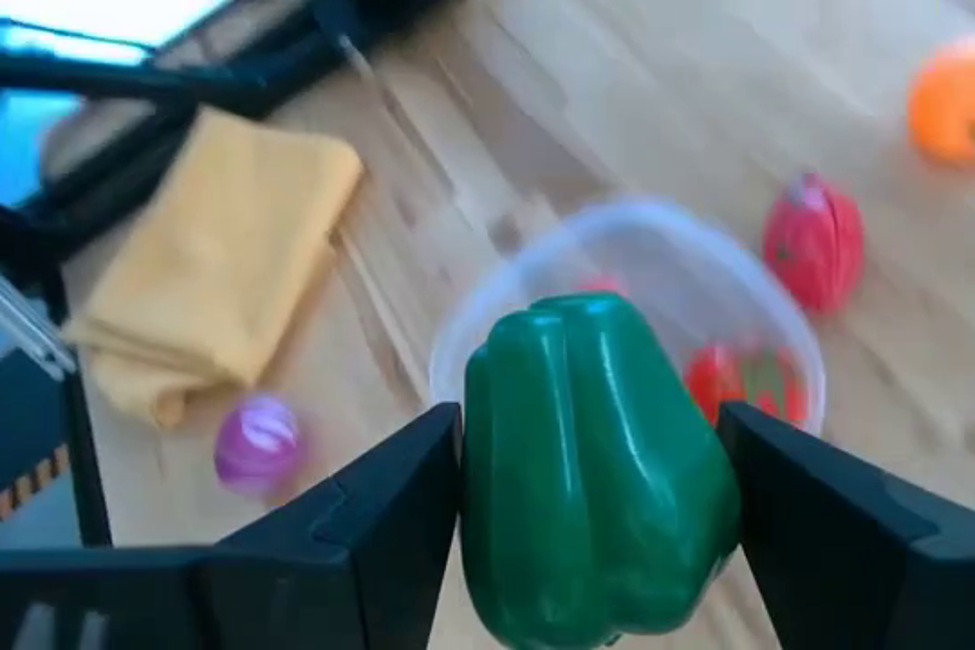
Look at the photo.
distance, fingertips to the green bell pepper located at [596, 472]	1 in
